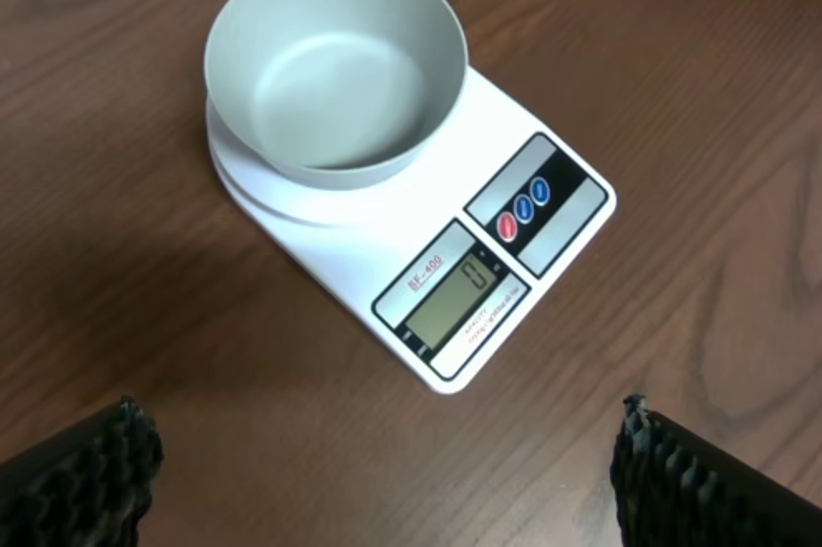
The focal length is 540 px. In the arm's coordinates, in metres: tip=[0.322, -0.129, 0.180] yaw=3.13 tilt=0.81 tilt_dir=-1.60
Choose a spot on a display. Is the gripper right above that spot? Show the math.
Display: pixel (469, 282)
Spot straight below the gripper: (381, 447)
Offset right in the picture ≈ 0.045 m
Offset up in the picture ≈ 0.081 m
Picture right, in the arm's axes = (cos(yaw), sin(yaw)) = (cos(3.13), sin(3.13)) = (-1.000, 0.012)
Picture up, in the arm's axes = (-sin(yaw), cos(yaw)) = (-0.012, -1.000)
Move = offset right × picture right + offset up × picture up = 0.045 × (-1.000, 0.012) + 0.081 × (-0.012, -1.000) = (-0.046, -0.080) m
New position = tip + move = (0.322, -0.129) + (-0.046, -0.080) = (0.276, -0.209) m
Length of the move = √((-0.046)² + (-0.080)²) = 0.092 m
Lined up (within 0.02 m)? 0.092 ≥ 0.02, so no
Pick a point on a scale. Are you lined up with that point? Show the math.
Scale: pixel (440, 249)
Spot straight below the gripper: (381, 447)
Offset right in the picture ≈ 0.029 m
Offset up in the picture ≈ 0.097 m
Picture right, in the arm's axes = (cos(yaw), sin(yaw)) = (cos(3.13), sin(3.13)) = (-1.000, 0.012)
Picture up, in the arm's axes = (-sin(yaw), cos(yaw)) = (-0.012, -1.000)
Move = offset right × picture right + offset up × picture up = 0.029 × (-1.000, 0.012) + 0.097 × (-0.012, -1.000) = (-0.030, -0.097) m
New position = tip + move = (0.322, -0.129) + (-0.030, -0.097) = (0.292, -0.226) m
Length of the move = √((-0.030)² + (-0.097)²) = 0.102 m
Lined up (within 0.02 m)? 0.102 ≥ 0.02, so no
